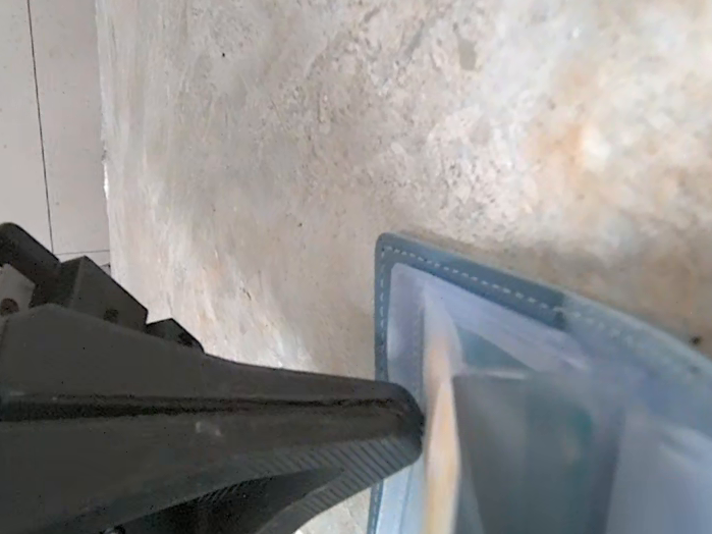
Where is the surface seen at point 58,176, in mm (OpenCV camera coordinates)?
(-265, -73, 620)

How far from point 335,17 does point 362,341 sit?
75 millimetres

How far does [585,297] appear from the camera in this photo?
4.00 inches

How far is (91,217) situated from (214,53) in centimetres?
42.9

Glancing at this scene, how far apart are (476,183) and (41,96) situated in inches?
22.00

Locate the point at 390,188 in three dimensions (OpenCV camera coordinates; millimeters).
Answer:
(7, -16, 153)

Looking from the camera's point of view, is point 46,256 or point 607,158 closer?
point 607,158

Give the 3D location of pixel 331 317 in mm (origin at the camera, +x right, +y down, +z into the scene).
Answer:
(-7, 14, 188)

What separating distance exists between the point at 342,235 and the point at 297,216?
0.03 m

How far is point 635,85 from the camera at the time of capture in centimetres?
9.1

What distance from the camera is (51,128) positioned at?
0.60 meters

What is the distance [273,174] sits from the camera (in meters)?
0.22

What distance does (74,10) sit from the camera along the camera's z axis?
574mm

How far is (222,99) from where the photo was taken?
0.855 feet

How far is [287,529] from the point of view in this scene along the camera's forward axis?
0.14 m

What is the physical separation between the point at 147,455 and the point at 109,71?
0.43 meters

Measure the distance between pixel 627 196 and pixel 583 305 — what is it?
17mm

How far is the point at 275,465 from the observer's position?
0.401ft

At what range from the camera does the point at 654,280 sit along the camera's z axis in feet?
0.30
